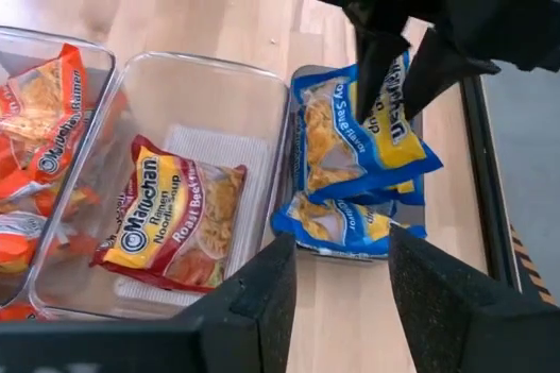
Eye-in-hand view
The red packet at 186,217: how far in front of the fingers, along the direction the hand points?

Approximately 196 millimeters

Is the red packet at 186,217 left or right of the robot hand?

Left

